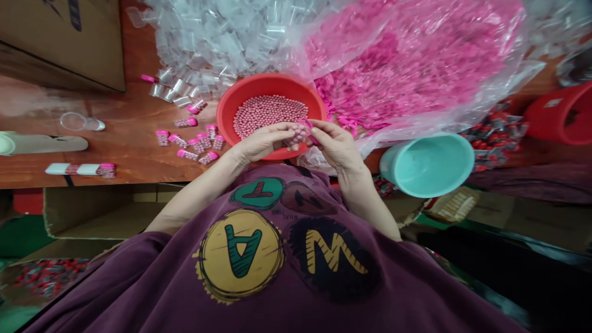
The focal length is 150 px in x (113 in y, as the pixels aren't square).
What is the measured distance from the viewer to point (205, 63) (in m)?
0.429

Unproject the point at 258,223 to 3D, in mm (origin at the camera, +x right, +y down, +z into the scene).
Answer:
(-45, 89, 173)

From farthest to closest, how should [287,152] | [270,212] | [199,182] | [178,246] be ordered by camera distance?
[287,152]
[199,182]
[270,212]
[178,246]

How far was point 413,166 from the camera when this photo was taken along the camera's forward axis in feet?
2.570

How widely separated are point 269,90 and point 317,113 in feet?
0.610

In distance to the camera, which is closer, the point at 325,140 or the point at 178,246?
the point at 178,246

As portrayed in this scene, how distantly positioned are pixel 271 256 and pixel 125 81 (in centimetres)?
73.5

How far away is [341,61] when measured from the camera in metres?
0.402

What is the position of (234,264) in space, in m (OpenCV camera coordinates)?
(-0.055, 0.117, 0.129)

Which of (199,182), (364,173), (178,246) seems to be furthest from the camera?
(364,173)

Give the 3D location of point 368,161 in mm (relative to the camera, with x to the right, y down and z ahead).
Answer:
(301, -31, 715)

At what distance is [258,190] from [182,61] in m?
0.573

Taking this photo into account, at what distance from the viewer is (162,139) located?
44.0 centimetres

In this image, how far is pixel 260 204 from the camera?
18.9 centimetres

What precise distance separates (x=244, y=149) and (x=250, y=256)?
7.74 inches

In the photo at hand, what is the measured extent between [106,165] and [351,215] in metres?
0.768

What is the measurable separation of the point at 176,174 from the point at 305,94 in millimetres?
585

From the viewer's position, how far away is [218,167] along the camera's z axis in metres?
0.257

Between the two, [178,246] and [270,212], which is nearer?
[178,246]

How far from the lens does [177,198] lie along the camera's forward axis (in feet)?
0.790

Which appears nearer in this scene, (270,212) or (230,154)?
(270,212)

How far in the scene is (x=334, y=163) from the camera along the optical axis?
31.3cm

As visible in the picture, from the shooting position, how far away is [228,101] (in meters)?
0.393
